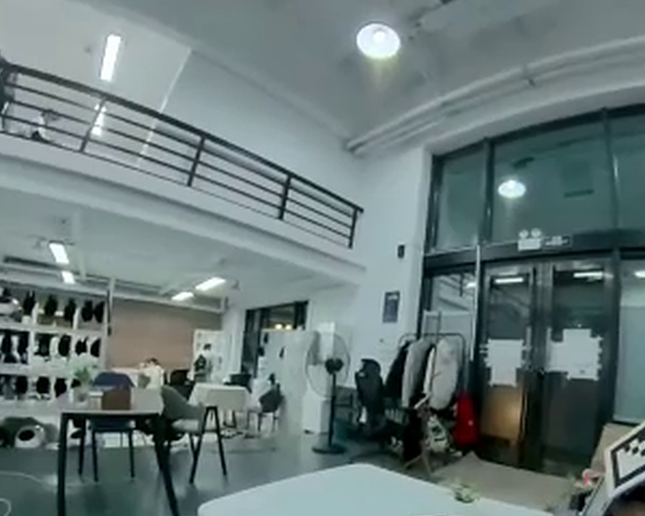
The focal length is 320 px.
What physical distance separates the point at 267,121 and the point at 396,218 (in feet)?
9.259

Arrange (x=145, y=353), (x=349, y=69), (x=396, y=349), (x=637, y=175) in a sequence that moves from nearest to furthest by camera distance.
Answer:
(x=637, y=175), (x=396, y=349), (x=349, y=69), (x=145, y=353)

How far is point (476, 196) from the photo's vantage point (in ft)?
17.445

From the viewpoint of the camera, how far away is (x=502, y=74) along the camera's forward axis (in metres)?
4.474

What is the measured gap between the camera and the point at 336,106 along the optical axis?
6703mm

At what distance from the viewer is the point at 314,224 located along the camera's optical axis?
241.96 inches

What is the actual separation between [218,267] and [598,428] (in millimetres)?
6831

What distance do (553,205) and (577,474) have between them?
384.7cm

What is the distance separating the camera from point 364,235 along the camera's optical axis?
666.5cm

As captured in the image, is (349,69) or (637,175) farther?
(349,69)

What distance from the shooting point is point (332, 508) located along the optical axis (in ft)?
2.401

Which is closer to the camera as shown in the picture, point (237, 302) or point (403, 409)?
point (403, 409)

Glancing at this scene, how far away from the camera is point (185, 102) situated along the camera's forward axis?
5298 mm

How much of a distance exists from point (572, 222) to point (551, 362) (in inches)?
80.16

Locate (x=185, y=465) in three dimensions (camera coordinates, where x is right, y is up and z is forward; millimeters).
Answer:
(-1746, -2237, 3374)

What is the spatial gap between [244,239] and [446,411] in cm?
392.5

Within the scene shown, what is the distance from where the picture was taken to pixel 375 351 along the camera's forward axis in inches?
216.90

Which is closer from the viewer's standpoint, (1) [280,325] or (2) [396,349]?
(2) [396,349]

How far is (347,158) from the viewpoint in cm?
704.2

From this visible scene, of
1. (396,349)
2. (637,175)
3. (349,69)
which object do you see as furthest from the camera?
(349,69)

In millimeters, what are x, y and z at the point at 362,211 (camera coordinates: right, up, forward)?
(783, 955, 6930)

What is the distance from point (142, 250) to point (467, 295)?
5.469 meters

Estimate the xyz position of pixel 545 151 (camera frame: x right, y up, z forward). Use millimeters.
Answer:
(3294, 1913, 4498)
